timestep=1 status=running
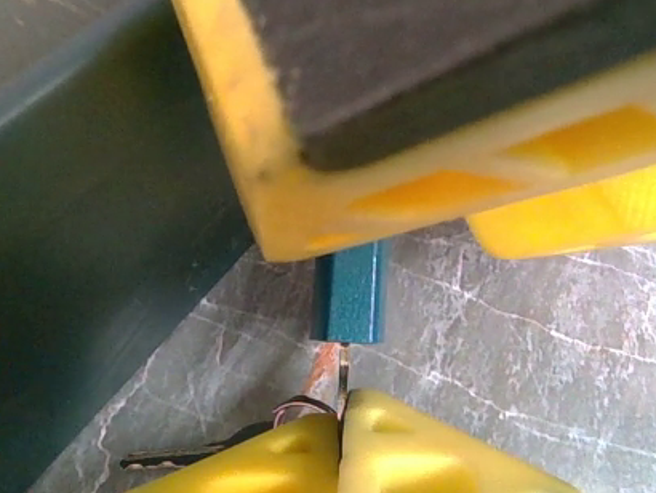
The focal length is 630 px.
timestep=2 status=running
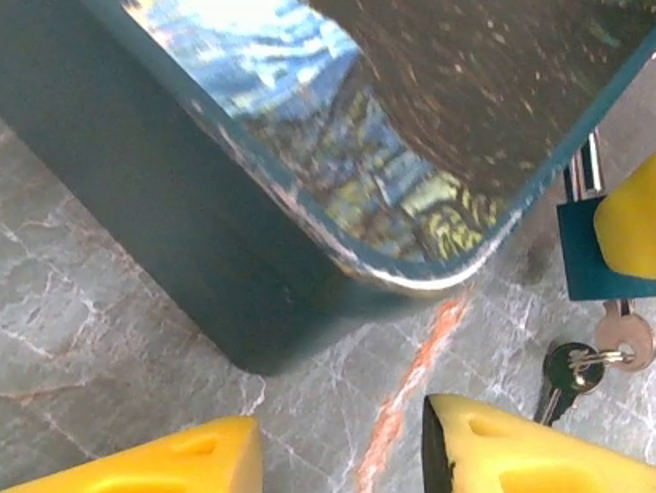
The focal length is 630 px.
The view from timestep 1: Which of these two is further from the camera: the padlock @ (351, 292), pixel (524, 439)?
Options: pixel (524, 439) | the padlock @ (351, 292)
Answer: pixel (524, 439)
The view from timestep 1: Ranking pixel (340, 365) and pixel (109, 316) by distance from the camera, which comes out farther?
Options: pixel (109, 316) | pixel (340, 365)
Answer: pixel (340, 365)
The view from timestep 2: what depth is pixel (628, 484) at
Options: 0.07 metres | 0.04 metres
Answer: 0.07 metres
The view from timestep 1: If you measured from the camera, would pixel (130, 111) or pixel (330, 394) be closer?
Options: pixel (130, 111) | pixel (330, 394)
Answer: pixel (130, 111)
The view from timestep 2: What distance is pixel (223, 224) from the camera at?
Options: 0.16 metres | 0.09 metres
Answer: 0.09 metres
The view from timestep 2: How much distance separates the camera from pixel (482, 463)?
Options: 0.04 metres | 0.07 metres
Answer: 0.07 metres
